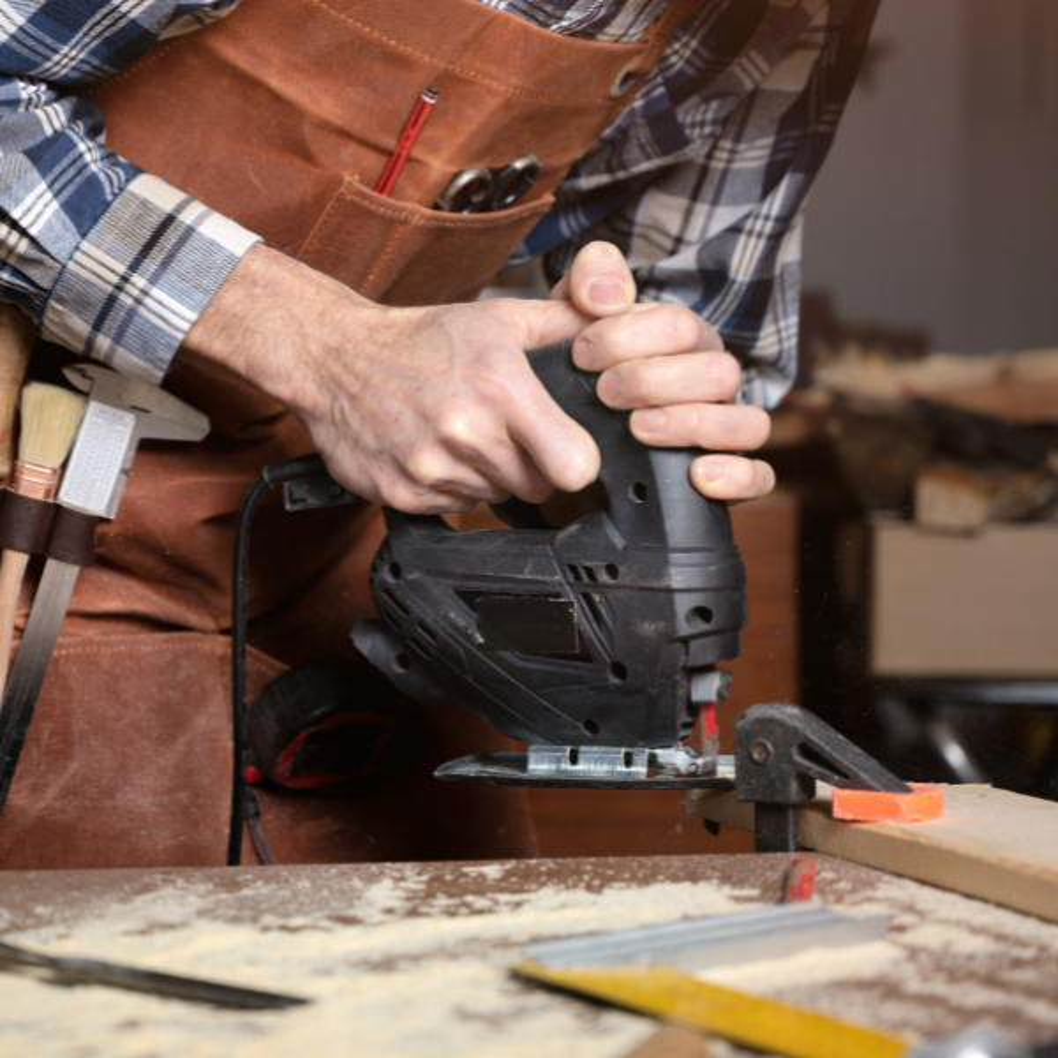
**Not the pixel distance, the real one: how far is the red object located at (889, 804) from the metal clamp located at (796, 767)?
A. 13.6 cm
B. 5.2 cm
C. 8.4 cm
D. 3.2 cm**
B.

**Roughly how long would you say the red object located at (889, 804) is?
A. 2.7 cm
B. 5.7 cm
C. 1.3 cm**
B.

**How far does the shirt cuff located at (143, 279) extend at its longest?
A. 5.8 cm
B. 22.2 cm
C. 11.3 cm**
C.

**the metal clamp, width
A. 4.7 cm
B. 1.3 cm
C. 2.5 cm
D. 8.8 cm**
D.

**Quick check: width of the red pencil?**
0.9 cm

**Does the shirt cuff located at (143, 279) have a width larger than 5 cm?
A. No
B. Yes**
B.

